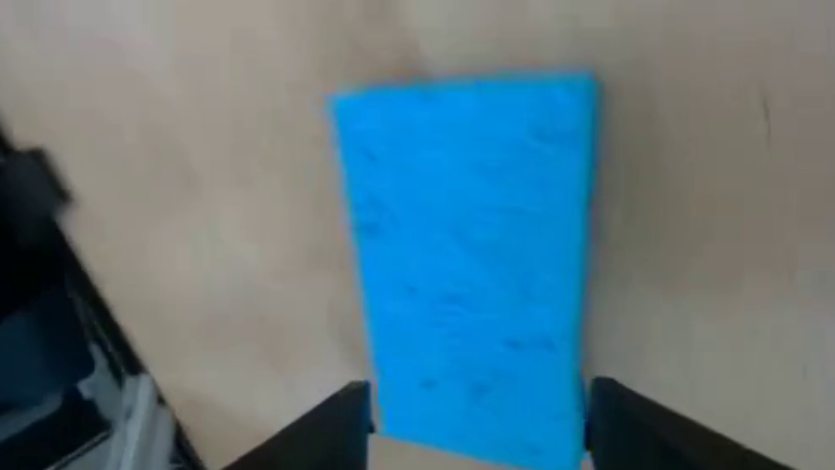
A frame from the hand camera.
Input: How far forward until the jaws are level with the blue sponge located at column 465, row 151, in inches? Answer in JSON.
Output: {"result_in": 1.1}
